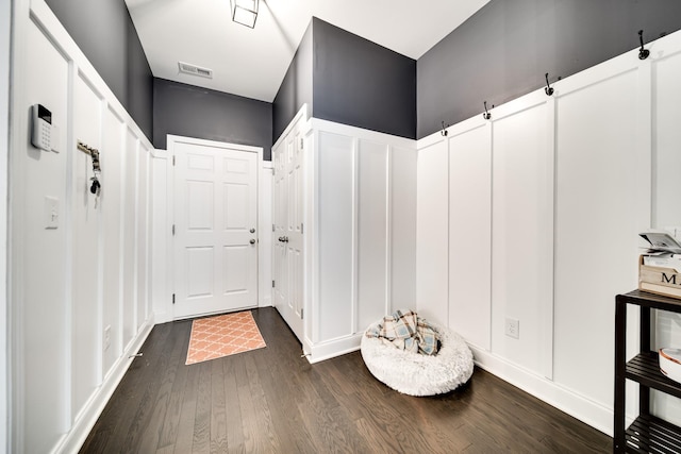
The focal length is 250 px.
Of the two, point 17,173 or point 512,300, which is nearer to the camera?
point 17,173

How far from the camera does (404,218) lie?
231 cm

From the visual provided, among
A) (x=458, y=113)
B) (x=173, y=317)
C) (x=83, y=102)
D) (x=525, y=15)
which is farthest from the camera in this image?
(x=173, y=317)

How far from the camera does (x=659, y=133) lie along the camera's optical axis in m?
1.11

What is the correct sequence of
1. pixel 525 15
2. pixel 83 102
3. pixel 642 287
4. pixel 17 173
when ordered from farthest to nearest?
pixel 525 15 → pixel 83 102 → pixel 642 287 → pixel 17 173

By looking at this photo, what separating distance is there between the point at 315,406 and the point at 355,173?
5.37 feet

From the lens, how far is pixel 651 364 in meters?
1.03

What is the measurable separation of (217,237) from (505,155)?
2915 mm

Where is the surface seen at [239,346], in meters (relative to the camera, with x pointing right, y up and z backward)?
(-0.87, -1.04, -2.17)

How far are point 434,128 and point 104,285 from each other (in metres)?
2.66

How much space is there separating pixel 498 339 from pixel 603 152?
126cm

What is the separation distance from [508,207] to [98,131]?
253 cm

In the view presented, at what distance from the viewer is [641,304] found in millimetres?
966

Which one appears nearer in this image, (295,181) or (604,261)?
(604,261)

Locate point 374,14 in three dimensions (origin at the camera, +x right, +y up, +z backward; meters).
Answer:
(0.26, 1.62, -1.91)

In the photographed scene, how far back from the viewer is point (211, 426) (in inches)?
51.3

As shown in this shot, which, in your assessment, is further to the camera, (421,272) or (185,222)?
(185,222)

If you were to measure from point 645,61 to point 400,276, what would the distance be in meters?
1.87

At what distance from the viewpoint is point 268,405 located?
4.79 ft

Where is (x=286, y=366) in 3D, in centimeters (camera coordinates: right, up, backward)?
(-40, -104, -187)

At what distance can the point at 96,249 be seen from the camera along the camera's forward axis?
1.41 metres

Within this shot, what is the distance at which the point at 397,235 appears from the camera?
7.46ft

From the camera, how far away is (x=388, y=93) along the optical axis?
2291 millimetres
